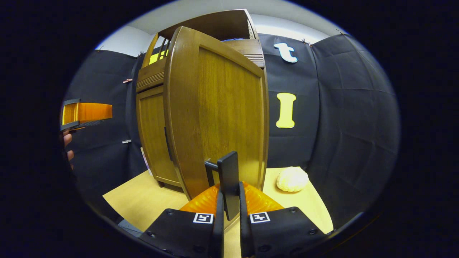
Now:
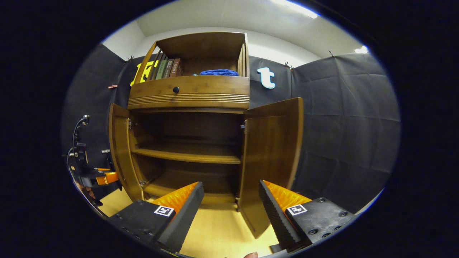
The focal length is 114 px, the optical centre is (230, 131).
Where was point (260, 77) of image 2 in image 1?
[279, 51]
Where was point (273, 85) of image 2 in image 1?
[295, 59]
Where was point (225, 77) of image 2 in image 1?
[232, 41]
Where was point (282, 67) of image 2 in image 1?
[300, 43]
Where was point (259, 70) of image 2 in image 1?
[275, 45]
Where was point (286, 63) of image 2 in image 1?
[303, 40]
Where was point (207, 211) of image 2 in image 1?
hidden
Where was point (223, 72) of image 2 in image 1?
[231, 40]
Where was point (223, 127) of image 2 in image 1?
hidden
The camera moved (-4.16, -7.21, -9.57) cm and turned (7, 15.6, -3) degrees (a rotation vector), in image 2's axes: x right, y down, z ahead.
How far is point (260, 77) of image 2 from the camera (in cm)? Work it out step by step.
Same point in image 1: (279, 51)
Lens distortion: too large to triangulate
Depth by eye ~ 99.5 cm
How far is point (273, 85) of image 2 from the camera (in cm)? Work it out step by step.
Same point in image 1: (295, 59)
Lens distortion: too large to triangulate
Depth by eye ~ 101.0 cm
